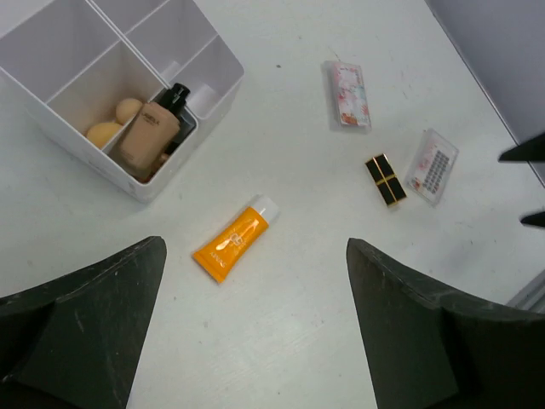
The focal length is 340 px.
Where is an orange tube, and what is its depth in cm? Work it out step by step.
Position in the image: (231, 249)
Edges: (205, 270), (273, 202)
Apparent size = √((273 - 205)² + (270 - 202)²) = 96 px
Actual size ≈ 11.6 cm
Distance from the camera = focal length × actual size / apparent size = 340 × 11.6 / 96 = 41.1 cm
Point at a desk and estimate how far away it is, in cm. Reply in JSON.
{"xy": [306, 341], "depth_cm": 40.2}
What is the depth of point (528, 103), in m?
0.637
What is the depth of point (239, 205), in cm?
42.2
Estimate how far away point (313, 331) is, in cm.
40.8
